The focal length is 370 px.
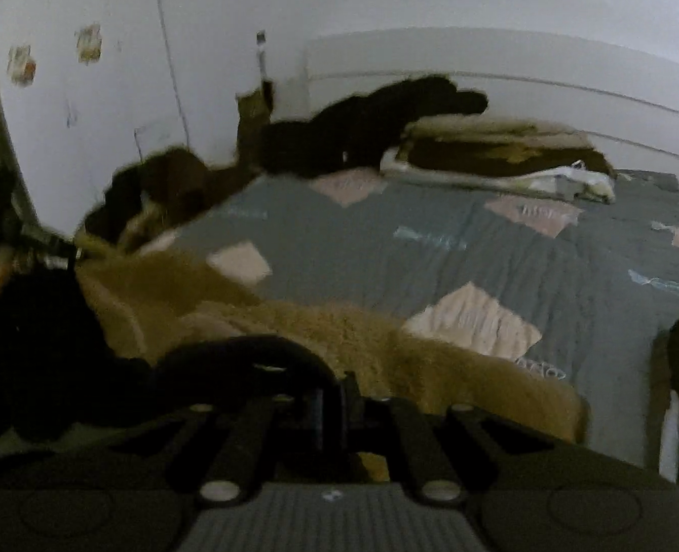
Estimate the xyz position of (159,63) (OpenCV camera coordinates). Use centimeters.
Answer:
(-112.7, -136.5, 191.7)

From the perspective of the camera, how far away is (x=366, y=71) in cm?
142.2

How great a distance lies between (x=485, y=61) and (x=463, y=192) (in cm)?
61.7

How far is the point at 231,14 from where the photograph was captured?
1.626 m

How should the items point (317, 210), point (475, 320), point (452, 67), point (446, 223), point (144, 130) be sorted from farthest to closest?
point (144, 130), point (452, 67), point (317, 210), point (446, 223), point (475, 320)

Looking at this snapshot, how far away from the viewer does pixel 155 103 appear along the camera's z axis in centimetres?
199.9

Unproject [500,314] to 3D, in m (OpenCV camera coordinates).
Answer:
(0.276, 0.064, 0.601)

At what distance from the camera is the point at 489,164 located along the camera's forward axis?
3.265 ft

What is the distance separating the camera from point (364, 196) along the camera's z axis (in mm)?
1062

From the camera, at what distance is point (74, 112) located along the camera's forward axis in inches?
60.66

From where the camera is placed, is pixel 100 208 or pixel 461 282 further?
pixel 100 208

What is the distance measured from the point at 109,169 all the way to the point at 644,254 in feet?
8.065

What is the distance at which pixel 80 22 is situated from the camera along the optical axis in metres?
1.354

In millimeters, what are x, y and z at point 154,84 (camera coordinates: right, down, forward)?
(-1153, -1221, 1940)

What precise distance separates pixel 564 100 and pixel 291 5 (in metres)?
1.283

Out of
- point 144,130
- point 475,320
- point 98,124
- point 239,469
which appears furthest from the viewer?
point 144,130

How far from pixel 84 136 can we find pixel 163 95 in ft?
2.008

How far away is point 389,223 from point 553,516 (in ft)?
2.915

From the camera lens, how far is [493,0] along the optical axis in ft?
3.392

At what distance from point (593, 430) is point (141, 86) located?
8.348 ft

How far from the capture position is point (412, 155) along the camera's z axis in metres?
1.092

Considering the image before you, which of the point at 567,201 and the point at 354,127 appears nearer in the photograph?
the point at 567,201
